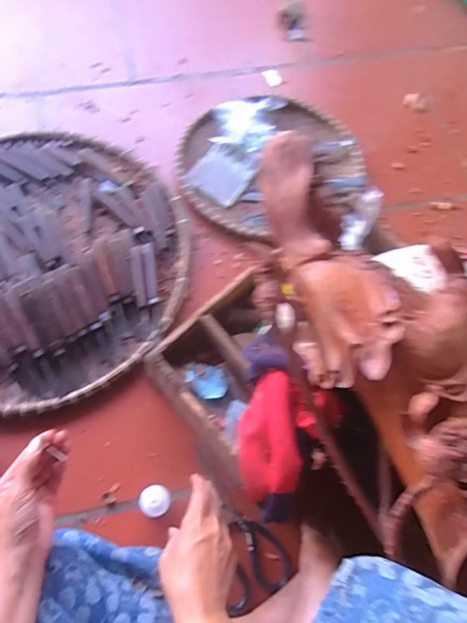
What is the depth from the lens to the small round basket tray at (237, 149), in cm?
80.1
